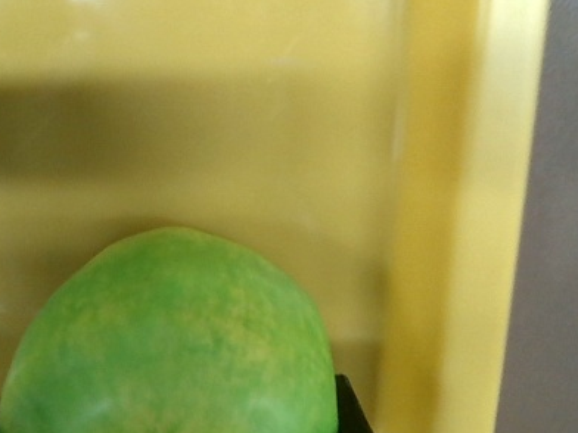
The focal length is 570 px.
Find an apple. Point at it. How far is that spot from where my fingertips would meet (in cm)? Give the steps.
Where the fingertips would meet: at (179, 395), depth ≈ 16.4 cm
Apple: at (171, 385), depth ≈ 10.4 cm
Ahead = object depth - fingertip depth = 10.4 - 16.4 = -6.0 cm
Right of the fingertips ≈ 0.3 cm
Down from the fingertips ≈ -2.4 cm
Straight-line distance = √(ahead² + right² + down²) = √((-6.0)² + 0.3² + (-2.4)²) = 6.5 cm
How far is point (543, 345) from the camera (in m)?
0.158
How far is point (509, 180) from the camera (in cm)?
11.8
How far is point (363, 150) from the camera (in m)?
0.146
